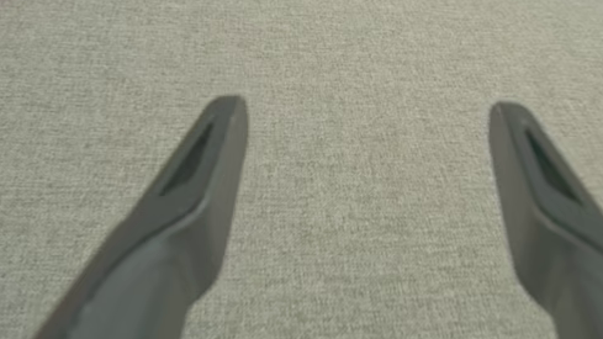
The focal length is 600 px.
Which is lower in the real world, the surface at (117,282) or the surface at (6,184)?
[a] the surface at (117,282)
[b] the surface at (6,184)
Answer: [b]
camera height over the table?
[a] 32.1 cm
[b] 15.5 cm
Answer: [b]
